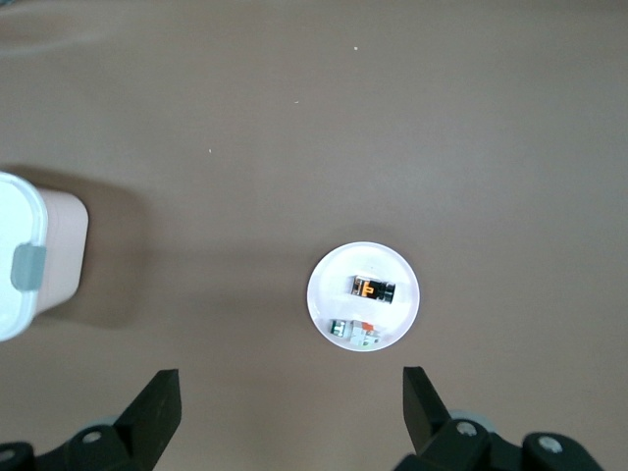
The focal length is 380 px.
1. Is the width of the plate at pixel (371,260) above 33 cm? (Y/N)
N
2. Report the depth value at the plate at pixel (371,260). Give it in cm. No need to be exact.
64 cm
